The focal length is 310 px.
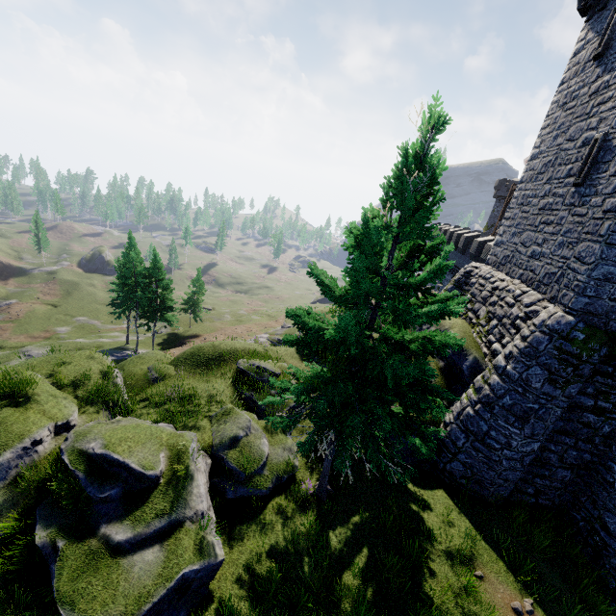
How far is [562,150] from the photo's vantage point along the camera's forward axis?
14.9 m

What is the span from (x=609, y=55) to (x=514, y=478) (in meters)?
18.3

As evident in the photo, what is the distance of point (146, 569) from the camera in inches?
298

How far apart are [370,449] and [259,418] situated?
277 inches

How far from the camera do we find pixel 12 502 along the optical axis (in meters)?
8.67

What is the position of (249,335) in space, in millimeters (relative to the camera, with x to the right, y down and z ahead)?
(-9530, 4489, 50406)

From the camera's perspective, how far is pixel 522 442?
11773 millimetres

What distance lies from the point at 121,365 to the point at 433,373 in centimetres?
1916

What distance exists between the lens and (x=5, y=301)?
2303 inches

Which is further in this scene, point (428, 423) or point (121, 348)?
point (121, 348)

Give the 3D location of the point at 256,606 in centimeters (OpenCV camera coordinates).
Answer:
(-136, 789, 813)

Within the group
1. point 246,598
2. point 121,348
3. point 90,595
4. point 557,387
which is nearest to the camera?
point 90,595

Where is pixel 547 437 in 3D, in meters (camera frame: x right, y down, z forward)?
(9.56, 5.17, 12.30)

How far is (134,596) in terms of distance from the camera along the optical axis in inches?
279

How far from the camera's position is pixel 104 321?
5669 cm

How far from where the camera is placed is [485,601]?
8758 millimetres

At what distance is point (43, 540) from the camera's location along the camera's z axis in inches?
311

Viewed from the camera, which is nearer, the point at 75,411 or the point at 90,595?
the point at 90,595

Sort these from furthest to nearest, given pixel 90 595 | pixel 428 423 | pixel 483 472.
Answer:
pixel 428 423, pixel 483 472, pixel 90 595

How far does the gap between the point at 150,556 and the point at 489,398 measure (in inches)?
492

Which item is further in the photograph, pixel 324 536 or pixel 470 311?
pixel 470 311

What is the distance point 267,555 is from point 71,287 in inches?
3063

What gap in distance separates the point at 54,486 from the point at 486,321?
18.4 meters
